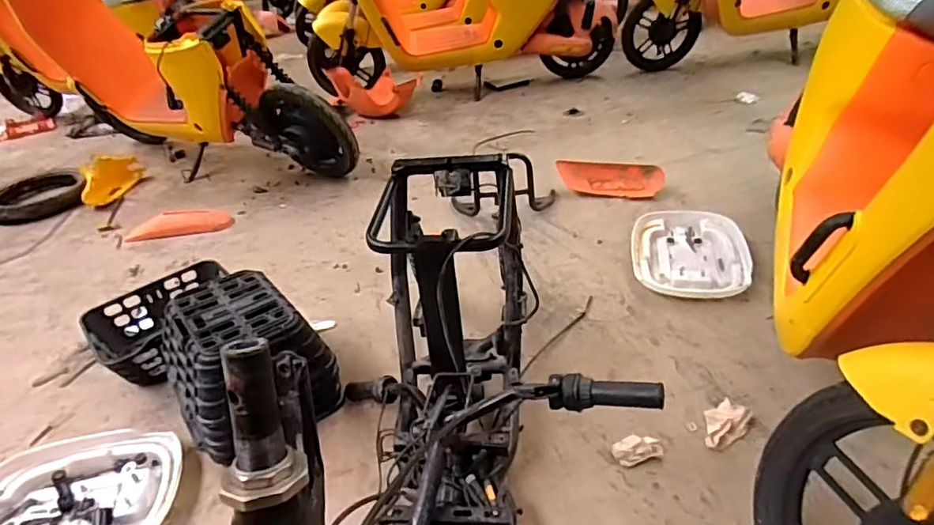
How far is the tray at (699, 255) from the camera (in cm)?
143.6
